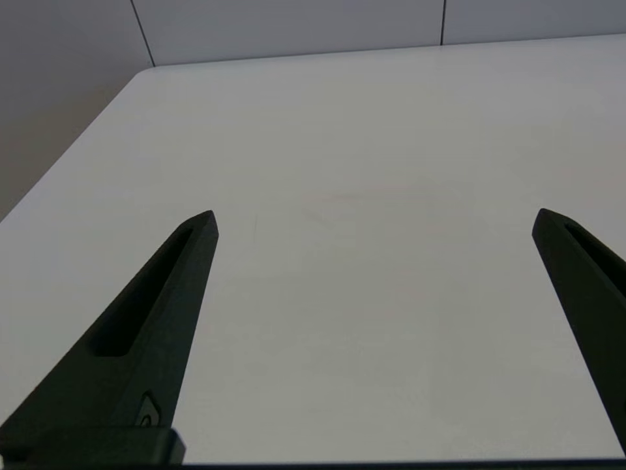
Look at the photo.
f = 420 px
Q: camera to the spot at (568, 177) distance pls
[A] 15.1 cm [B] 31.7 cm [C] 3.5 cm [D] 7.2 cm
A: B
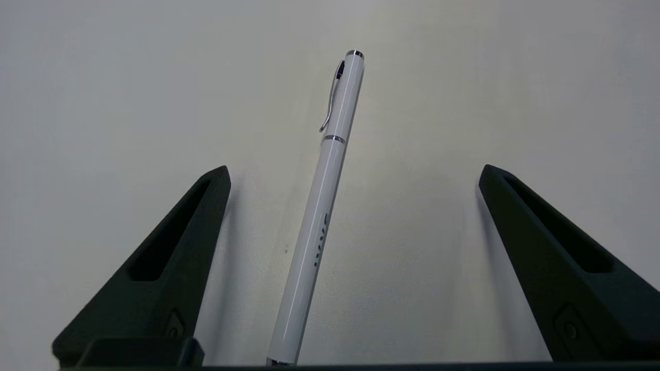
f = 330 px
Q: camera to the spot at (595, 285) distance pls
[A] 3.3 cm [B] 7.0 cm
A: B
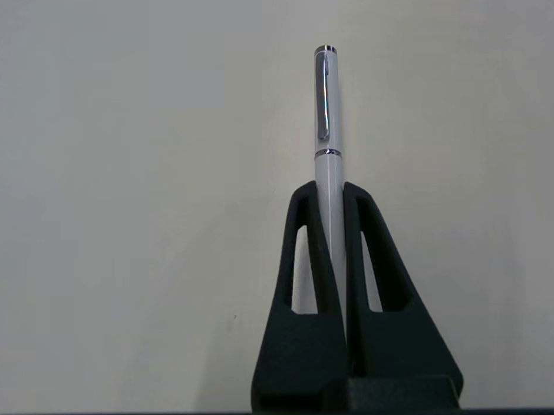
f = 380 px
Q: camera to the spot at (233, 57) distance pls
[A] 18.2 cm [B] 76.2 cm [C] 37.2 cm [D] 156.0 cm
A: A
